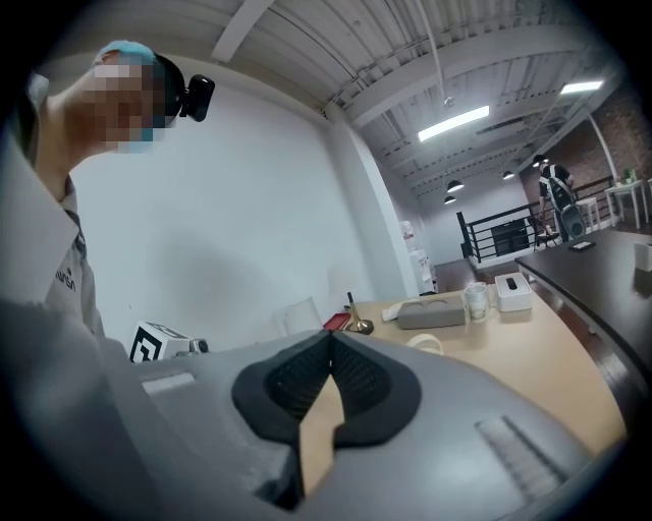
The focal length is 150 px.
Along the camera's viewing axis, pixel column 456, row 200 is 167.1 inches out.
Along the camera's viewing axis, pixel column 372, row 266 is 56.8 inches out.
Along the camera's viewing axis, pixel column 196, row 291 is 17.2 inches out.
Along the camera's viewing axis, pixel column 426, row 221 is 190.1 inches out.
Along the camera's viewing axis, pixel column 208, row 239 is 20.1 inches out.
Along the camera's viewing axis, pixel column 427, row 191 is 182.7 inches out.
